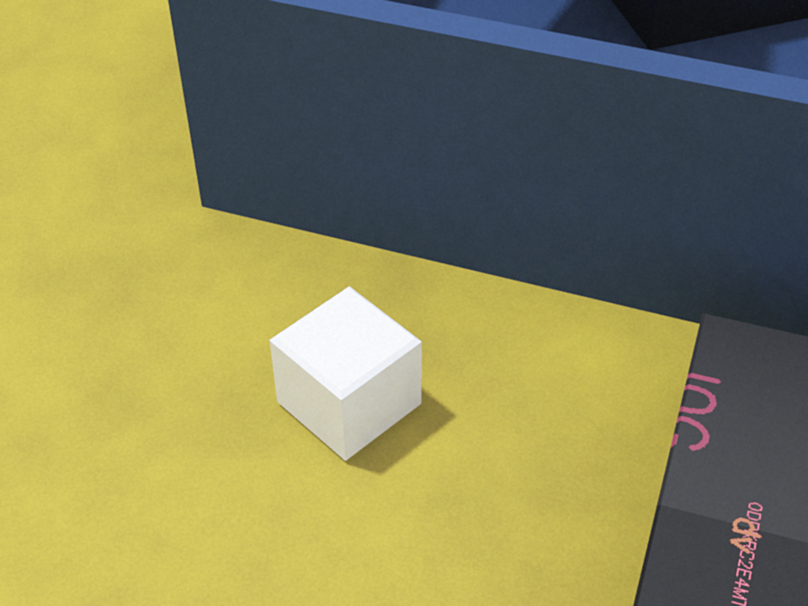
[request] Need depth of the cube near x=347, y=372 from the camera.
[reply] About 297 mm.
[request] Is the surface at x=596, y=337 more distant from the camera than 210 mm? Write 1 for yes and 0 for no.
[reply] 1
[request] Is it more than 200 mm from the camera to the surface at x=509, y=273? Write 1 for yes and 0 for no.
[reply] 1
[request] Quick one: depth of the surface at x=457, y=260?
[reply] Looks like 354 mm.
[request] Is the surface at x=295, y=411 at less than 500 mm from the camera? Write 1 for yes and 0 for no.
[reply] 1
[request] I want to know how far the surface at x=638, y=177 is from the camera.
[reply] Estimated at 313 mm.
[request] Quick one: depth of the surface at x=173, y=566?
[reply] That's 291 mm.
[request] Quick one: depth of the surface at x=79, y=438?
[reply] It's about 316 mm away.
